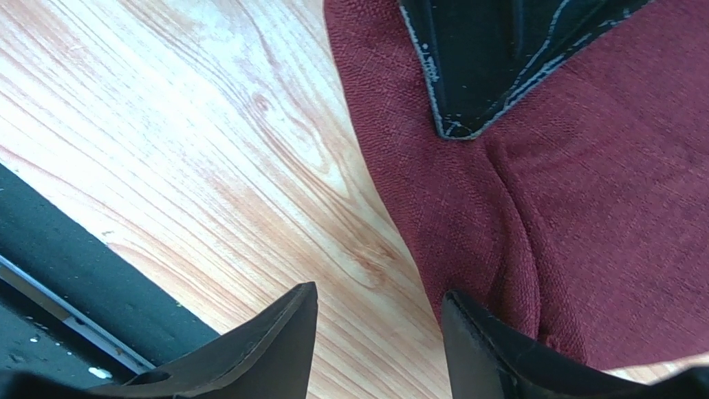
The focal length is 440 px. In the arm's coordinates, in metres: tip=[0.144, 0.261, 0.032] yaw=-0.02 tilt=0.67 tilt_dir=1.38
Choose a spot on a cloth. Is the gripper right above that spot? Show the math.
Cloth: at (622, 219)
Spot straight below the gripper: (373, 278)
Error right in the image ~ 0.096 m
Error up in the image ~ 0.021 m
Image right, in the arm's axes = (cos(yaw), sin(yaw)) = (cos(-0.02), sin(-0.02)) = (1.000, -0.020)
Image up, in the arm's axes = (-sin(yaw), cos(yaw)) = (0.020, 1.000)
Move = error right * image right + error up * image up = 0.096 * (1.000, -0.020) + 0.021 * (0.020, 1.000) = (0.096, 0.019) m
Goal = tip + move = (0.144, 0.261) + (0.096, 0.019) = (0.240, 0.280) m
Length of the move = sqrt(0.096**2 + 0.019**2) = 0.098 m
Lined up (within 0.02 m)? 0.098 >= 0.02, so no
